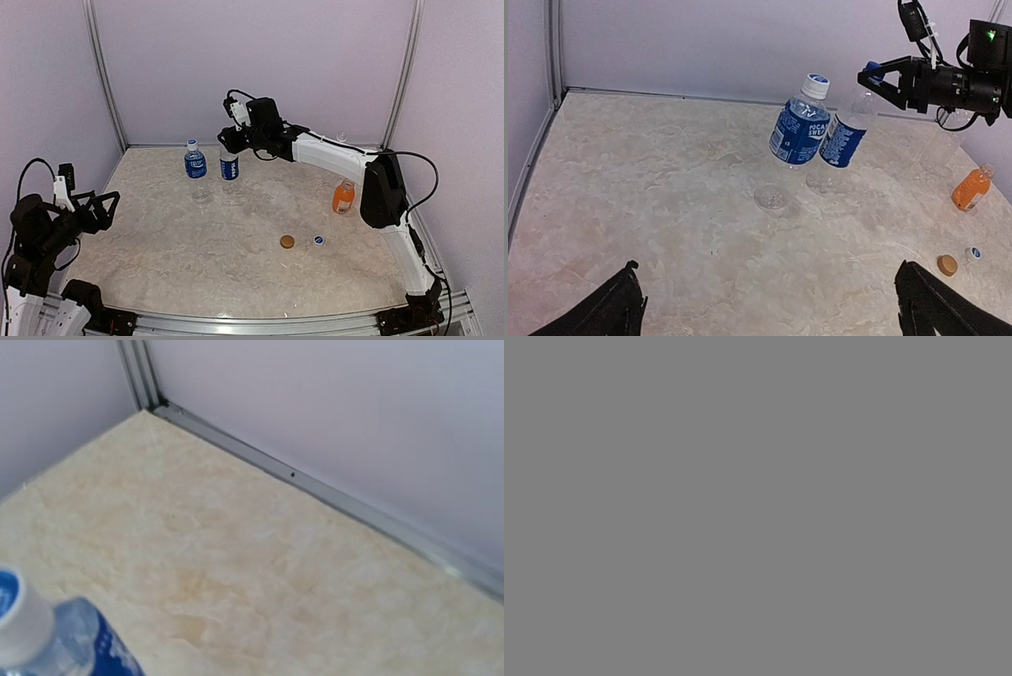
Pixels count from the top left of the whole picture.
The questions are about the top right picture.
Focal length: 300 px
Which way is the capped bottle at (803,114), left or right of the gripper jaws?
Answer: Right.
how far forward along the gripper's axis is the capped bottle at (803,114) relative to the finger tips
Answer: 277 mm.
